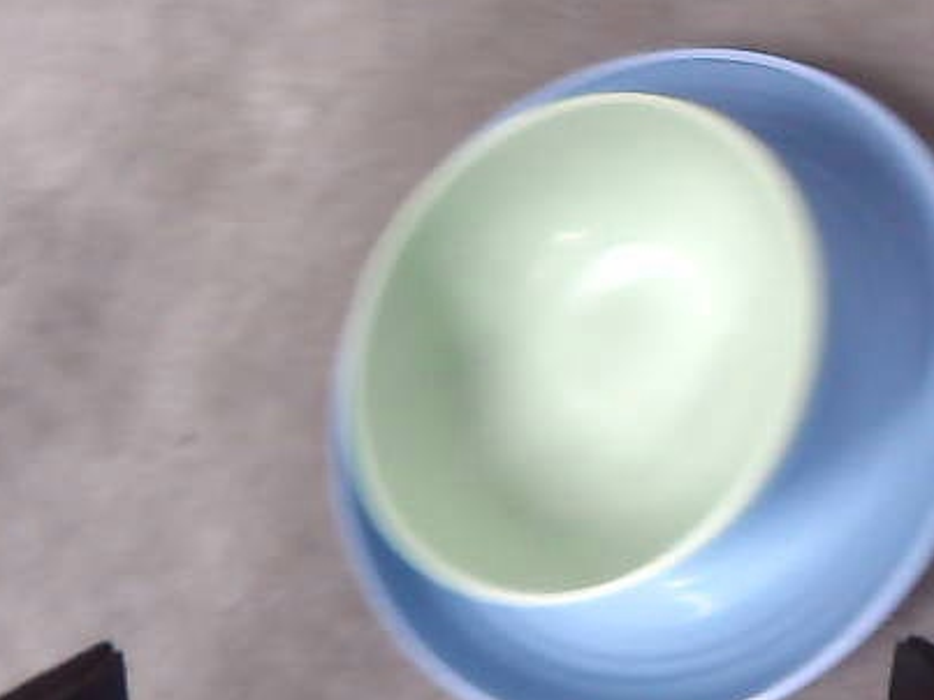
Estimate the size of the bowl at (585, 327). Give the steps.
Actual span ≈ 13.5 cm
Edges: (582, 98), (582, 599)
Apparent span = 599 − 98 = 501 px
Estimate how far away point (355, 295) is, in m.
0.39
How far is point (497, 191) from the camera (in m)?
0.31
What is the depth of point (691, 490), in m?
0.30
